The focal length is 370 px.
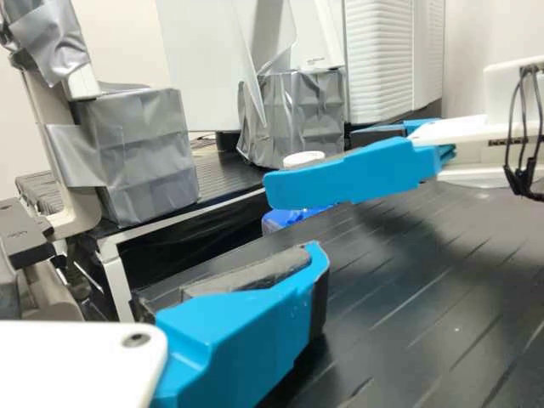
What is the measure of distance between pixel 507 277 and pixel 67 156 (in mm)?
316

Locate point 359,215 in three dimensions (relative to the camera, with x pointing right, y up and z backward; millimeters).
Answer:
(69, -9, -296)

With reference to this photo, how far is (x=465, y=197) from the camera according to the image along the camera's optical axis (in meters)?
0.309

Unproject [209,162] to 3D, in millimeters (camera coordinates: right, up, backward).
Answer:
(-99, 66, -587)

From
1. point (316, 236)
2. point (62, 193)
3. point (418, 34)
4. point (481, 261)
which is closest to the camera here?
point (481, 261)

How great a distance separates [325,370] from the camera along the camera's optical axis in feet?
0.477

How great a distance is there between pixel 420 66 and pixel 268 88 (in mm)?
285

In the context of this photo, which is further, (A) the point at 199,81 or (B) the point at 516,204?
(A) the point at 199,81

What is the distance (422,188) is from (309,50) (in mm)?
214

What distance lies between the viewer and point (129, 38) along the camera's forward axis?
3.321 feet

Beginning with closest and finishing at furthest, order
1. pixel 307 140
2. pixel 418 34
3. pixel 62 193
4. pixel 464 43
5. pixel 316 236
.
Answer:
pixel 316 236 < pixel 62 193 < pixel 307 140 < pixel 418 34 < pixel 464 43

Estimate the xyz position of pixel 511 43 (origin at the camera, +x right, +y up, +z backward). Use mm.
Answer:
(407, 274, -639)

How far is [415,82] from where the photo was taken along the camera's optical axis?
0.561 metres

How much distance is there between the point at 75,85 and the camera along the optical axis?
0.906 feet

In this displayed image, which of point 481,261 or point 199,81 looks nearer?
point 481,261

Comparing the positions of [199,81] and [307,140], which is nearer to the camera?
[307,140]

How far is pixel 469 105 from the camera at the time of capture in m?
0.712

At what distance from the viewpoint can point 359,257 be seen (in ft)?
0.752

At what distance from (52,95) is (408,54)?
451mm

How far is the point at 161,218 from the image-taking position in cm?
35.3

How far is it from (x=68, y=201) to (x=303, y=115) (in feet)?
0.829

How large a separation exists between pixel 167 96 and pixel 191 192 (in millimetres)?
92

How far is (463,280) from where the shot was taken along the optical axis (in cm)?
19.4
